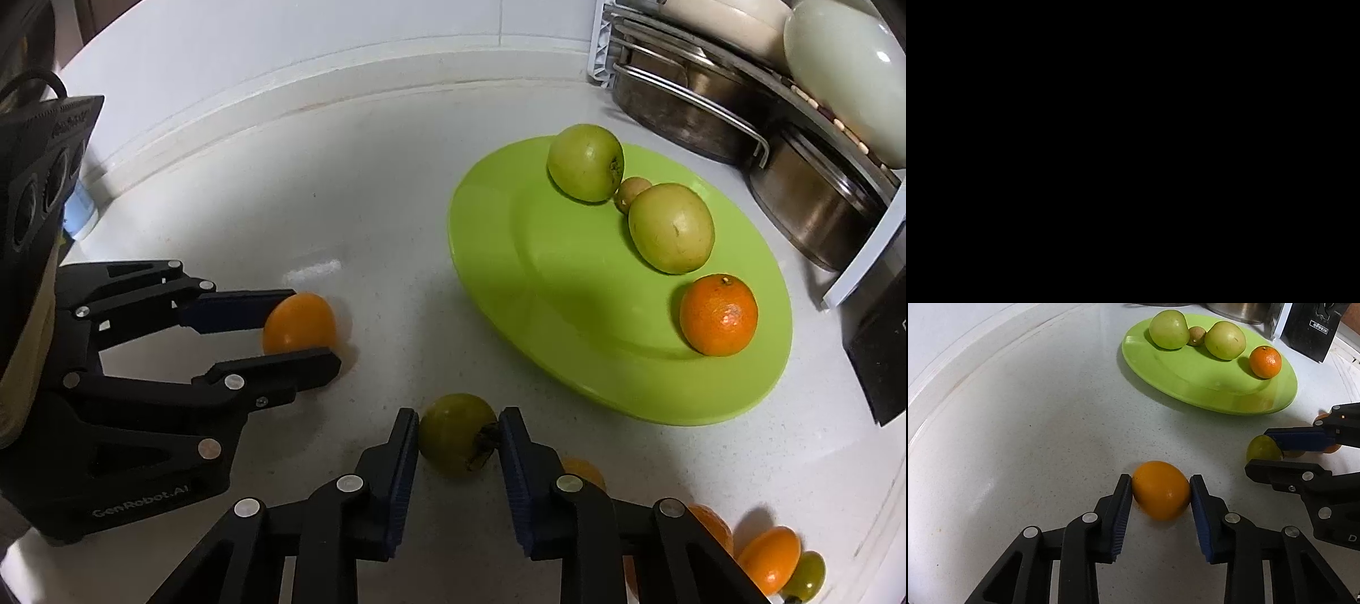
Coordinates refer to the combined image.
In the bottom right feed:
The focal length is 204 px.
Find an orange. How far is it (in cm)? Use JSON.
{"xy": [1161, 490], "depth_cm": 10.4}
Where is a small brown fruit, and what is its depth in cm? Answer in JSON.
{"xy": [1197, 336], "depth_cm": 23.4}
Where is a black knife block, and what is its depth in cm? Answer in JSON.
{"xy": [1320, 327], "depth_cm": 25.6}
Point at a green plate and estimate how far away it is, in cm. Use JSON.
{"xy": [1196, 389], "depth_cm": 18.0}
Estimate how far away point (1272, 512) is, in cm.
12.7
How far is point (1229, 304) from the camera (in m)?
0.34
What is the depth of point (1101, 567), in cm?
9.8
